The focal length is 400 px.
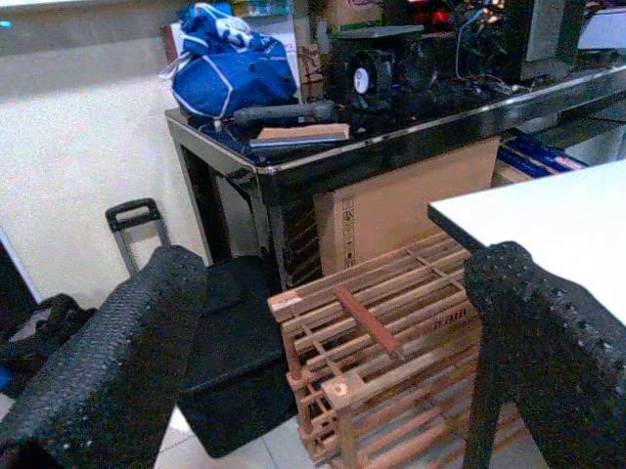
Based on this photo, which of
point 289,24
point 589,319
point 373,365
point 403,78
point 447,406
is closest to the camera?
point 589,319

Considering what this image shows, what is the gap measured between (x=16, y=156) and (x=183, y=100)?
0.491 m

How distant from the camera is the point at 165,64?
1.073 m

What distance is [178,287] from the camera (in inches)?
3.36

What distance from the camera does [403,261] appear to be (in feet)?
2.295

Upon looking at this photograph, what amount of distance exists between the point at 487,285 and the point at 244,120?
2.317 feet

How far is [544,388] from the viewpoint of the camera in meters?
0.074

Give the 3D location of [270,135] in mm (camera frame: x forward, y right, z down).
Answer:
(661, -68, -154)

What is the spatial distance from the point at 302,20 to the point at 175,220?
713mm

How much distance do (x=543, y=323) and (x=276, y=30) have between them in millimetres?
1143

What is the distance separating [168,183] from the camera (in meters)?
1.180

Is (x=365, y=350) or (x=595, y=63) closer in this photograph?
(x=365, y=350)

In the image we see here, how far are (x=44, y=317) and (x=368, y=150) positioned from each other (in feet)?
3.116

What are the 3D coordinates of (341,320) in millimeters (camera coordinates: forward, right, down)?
(620, 47, 145)

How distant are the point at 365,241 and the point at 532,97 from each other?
0.442 metres

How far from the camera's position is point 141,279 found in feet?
0.264

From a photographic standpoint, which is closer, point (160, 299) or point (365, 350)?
point (160, 299)

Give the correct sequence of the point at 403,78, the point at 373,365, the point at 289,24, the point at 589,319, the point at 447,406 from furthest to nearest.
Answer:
1. the point at 289,24
2. the point at 403,78
3. the point at 447,406
4. the point at 373,365
5. the point at 589,319

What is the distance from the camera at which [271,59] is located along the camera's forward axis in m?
0.886

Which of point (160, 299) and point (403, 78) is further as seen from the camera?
point (403, 78)

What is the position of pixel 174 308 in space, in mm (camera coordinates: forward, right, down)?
(83, -29, 17)

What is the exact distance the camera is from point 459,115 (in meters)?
0.709

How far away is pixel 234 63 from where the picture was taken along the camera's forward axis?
33.46 inches
